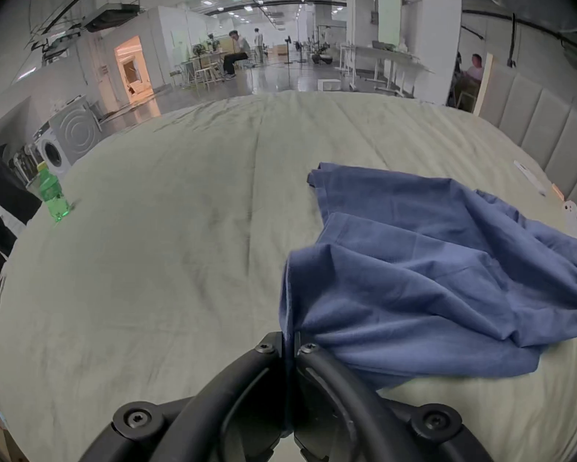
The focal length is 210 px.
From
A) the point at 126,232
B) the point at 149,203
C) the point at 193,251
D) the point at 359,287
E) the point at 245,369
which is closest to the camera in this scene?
the point at 245,369

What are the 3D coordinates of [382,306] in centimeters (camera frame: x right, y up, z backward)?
(7.2, -5.7, -14.3)

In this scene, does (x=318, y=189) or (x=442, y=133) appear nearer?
(x=318, y=189)

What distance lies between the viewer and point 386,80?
3271 millimetres

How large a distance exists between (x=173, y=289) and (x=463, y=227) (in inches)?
13.00

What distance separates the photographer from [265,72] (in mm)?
4133

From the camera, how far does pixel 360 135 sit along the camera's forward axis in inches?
15.56

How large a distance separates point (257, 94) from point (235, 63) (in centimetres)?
457.9

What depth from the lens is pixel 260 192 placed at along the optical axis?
0.920ft

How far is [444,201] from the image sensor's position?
221mm

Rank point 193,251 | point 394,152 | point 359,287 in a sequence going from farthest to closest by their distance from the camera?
point 394,152
point 193,251
point 359,287

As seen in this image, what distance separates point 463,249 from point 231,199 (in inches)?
11.27

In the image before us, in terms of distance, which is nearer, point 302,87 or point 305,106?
point 305,106

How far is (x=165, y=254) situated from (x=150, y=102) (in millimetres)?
6002

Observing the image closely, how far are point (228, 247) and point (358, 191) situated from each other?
0.17m

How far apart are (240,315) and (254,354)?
0.10m

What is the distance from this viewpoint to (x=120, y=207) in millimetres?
294

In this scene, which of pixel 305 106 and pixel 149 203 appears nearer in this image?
pixel 149 203

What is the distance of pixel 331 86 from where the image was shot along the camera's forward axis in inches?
99.28

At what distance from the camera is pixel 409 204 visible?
22.4 centimetres

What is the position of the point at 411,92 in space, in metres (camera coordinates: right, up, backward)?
(1.942, 2.252, -2.504)

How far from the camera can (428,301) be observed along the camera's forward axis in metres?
0.14

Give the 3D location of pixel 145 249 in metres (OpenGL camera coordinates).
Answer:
(-0.183, -0.021, -0.227)
